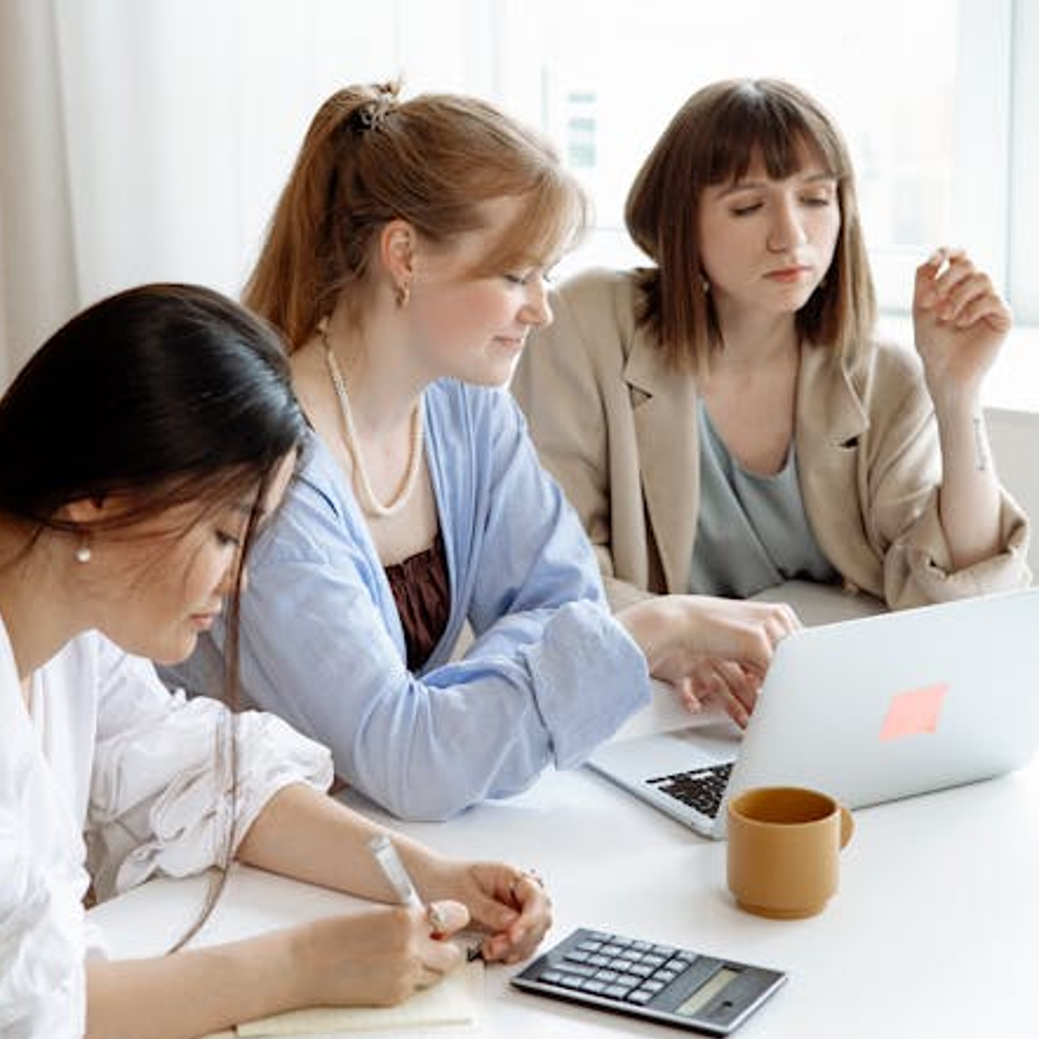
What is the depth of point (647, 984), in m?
1.33
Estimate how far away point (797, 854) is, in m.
1.42
